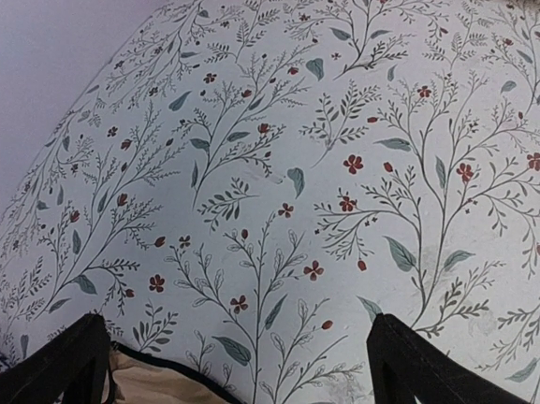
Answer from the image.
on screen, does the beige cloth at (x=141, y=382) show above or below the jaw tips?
Below.
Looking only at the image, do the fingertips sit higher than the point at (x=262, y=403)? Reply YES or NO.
YES.
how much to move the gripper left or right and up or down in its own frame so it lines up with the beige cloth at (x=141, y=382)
Left by 77 mm, then down by 151 mm.
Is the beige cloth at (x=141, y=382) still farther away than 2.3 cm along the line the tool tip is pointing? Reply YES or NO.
YES.
